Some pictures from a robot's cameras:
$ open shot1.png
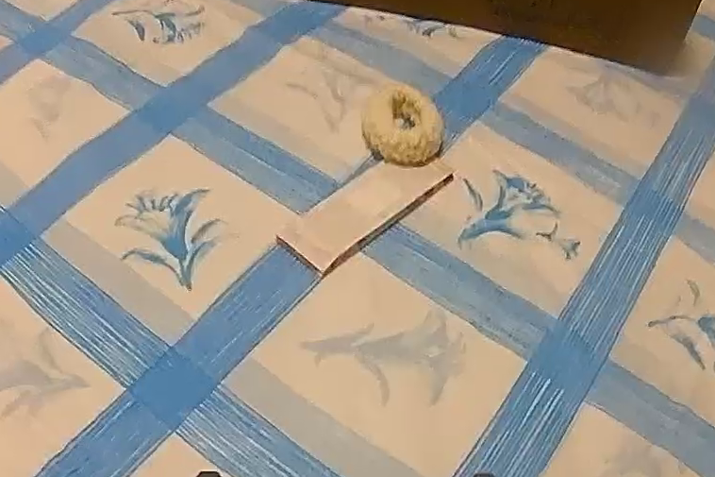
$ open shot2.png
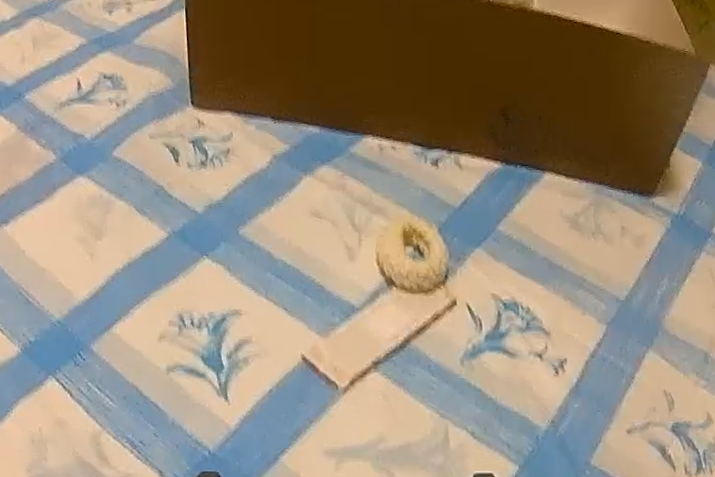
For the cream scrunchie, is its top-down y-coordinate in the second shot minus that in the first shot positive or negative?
Positive.
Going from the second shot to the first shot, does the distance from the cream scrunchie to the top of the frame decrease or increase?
Decrease.
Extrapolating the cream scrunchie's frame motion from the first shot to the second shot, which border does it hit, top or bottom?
Bottom.
